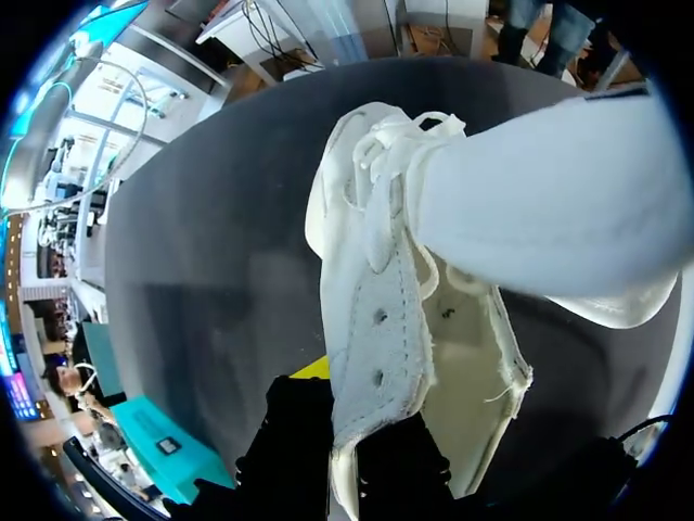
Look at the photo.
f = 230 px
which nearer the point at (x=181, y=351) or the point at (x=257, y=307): The point at (x=257, y=307).
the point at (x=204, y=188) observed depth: 28 centimeters.
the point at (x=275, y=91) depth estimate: 25 centimeters.
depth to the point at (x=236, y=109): 27 centimeters.
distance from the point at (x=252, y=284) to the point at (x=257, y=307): 3 centimeters.
